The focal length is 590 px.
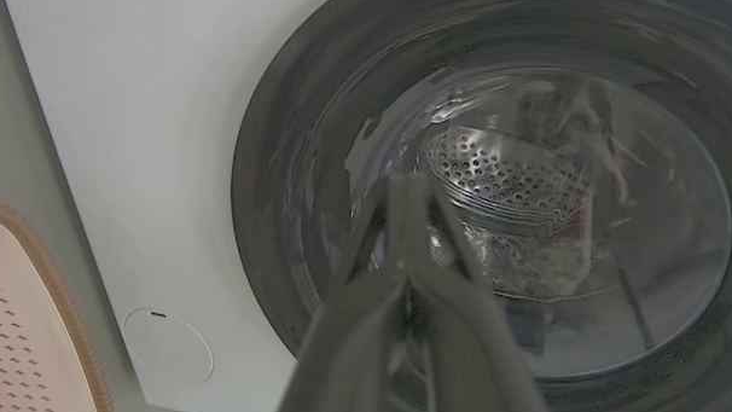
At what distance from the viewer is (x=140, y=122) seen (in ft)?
1.76

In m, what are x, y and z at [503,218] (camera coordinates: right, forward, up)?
(0.123, 0.524, -0.011)

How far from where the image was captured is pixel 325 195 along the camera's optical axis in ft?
1.63

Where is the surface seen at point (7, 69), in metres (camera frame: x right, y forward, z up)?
(-0.323, 0.549, 0.124)

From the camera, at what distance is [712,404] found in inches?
18.32

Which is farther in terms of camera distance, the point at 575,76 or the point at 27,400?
the point at 27,400

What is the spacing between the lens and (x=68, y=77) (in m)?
0.53

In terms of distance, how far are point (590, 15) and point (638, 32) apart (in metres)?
0.03

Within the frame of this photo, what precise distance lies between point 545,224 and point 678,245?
0.11 m

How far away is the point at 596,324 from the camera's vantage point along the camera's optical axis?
52.5 cm

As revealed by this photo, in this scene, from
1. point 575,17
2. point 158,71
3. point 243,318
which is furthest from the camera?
point 243,318

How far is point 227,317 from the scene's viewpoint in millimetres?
640

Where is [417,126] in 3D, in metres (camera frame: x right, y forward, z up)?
(0.043, 0.482, 0.065)

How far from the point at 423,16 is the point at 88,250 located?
47.1 cm

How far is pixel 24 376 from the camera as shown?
0.51 m

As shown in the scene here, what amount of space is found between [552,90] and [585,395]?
28.0 centimetres

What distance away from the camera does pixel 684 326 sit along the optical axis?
47.0cm

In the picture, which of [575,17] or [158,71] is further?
[158,71]

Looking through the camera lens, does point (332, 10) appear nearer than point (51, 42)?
Yes

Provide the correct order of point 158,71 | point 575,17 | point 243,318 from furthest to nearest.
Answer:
point 243,318 > point 158,71 > point 575,17

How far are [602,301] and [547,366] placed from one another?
0.08m

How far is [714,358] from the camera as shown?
0.46 meters

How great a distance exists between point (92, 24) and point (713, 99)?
0.48 m
